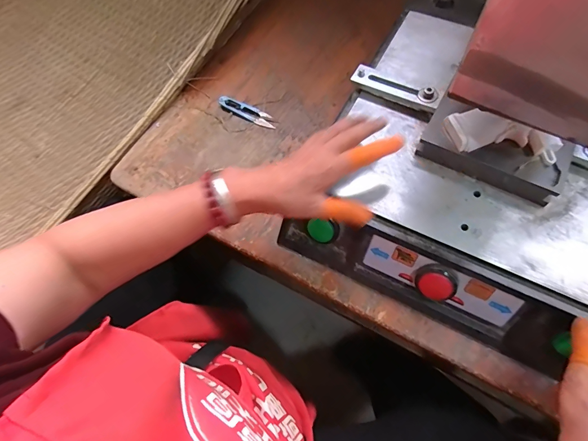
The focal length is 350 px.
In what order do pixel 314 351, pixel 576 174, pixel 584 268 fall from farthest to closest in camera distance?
pixel 314 351 → pixel 576 174 → pixel 584 268

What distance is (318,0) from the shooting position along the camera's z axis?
2.079 feet

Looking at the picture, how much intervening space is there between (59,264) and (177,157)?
26.7 cm

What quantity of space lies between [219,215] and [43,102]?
2.638ft

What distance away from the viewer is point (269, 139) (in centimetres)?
54.1

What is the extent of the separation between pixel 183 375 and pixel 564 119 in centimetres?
36.0

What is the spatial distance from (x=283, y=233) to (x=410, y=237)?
0.16 m

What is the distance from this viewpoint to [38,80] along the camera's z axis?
2.937ft

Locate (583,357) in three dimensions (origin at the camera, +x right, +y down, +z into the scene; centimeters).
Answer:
(26.1, 12.3, 29.8)

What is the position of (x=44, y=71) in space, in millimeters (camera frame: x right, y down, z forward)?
(-624, -373, 901)

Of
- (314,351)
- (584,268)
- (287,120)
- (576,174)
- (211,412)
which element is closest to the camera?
(211,412)

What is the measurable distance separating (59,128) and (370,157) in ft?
2.64

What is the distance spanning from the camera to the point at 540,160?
0.36m

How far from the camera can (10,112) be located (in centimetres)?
88.0

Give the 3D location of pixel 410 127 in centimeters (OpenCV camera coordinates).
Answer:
(14.5, -11.5, 42.1)

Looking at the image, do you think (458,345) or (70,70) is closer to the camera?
(458,345)

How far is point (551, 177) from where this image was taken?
34.9 centimetres

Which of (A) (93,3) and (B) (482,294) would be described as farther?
(A) (93,3)

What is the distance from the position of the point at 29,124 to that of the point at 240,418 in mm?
893

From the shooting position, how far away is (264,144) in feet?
1.76

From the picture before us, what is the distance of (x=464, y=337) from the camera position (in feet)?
1.30

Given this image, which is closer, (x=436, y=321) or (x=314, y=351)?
(x=436, y=321)

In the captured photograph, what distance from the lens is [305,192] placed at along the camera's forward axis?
1.136 ft
